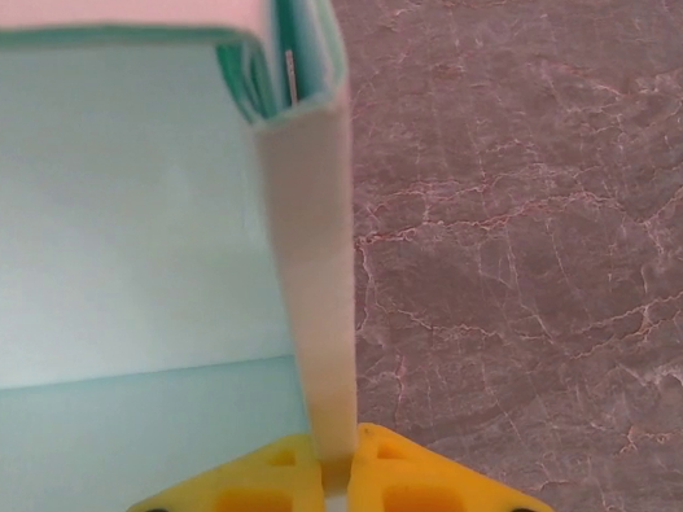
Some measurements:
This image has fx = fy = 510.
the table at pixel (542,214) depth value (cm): 24.9
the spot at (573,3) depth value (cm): 28.4
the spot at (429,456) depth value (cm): 7.9
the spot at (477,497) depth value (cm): 6.7
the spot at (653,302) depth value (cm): 24.4
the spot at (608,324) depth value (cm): 23.8
